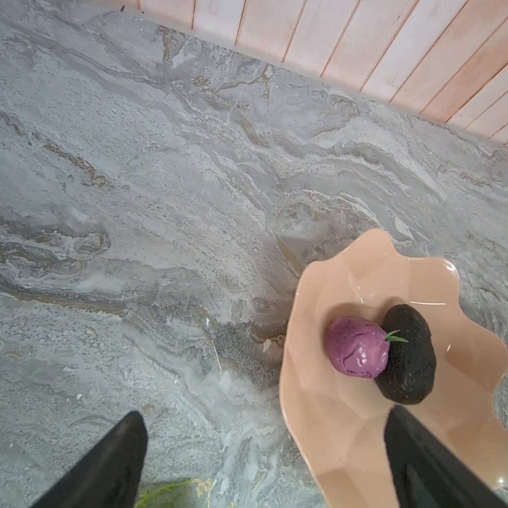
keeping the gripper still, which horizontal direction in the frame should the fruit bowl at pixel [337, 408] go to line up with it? Left
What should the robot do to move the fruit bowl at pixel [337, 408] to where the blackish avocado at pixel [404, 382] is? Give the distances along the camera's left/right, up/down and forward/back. Right: 58 millimeters, up: 29 millimeters, back: 15 millimeters
